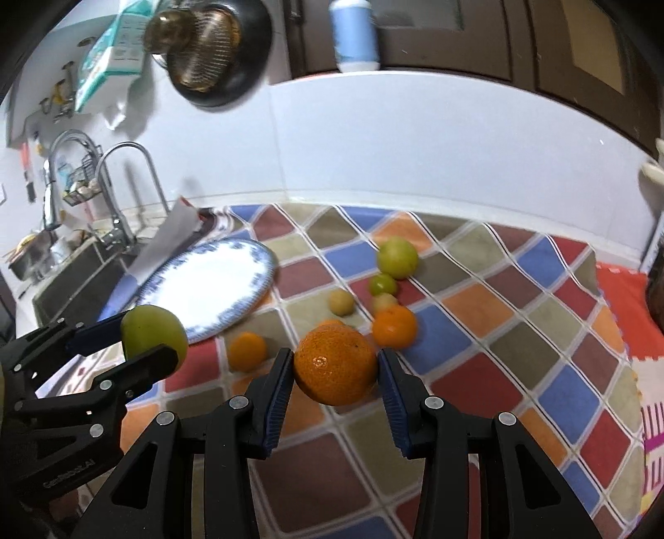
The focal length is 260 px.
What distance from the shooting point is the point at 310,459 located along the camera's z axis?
0.513 feet

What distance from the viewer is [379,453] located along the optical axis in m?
0.156

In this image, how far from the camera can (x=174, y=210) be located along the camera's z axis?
0.407 m

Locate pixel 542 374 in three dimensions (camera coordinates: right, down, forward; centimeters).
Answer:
(19.9, 8.6, 17.6)

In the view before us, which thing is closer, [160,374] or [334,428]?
[160,374]

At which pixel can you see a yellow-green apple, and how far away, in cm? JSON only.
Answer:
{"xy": [397, 257], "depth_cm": 27.5}

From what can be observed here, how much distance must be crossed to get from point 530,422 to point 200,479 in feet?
0.899

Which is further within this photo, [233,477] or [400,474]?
[400,474]

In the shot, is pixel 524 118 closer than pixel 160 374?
No

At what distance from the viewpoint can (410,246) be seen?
0.280 metres

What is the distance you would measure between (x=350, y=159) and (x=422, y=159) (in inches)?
4.12

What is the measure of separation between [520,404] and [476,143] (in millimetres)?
316

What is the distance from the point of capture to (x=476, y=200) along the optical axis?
321 mm

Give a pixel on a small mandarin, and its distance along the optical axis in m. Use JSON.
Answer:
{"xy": [247, 350], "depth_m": 0.209}

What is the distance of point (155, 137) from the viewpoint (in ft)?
1.300

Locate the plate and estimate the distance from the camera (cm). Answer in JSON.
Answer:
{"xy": [207, 285], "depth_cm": 32.3}

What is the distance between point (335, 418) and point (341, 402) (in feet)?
0.299

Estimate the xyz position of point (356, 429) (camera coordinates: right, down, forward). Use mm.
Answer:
(16, 110, 173)

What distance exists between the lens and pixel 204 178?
44.2 centimetres

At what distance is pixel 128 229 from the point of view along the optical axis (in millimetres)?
517
